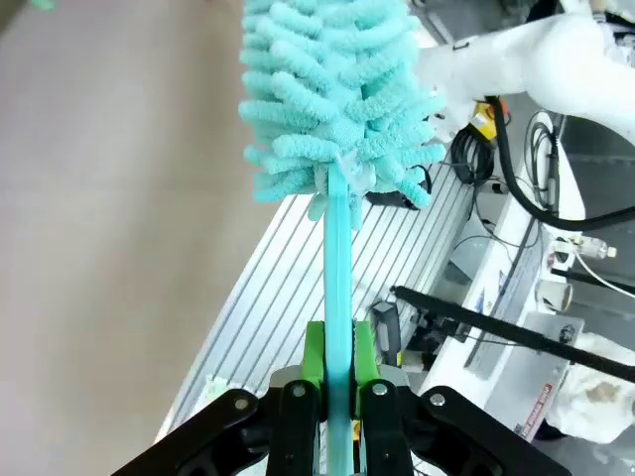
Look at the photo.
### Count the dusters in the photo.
There is one duster.

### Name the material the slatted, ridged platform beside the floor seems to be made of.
Metal, likely aluminium

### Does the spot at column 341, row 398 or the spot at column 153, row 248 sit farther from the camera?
The spot at column 153, row 248 lies farther out.

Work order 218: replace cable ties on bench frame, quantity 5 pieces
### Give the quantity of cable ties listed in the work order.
5 pieces

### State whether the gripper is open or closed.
The gripper is closed around a handle.

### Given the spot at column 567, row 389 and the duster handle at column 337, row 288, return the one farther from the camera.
The spot at column 567, row 389 is further away.

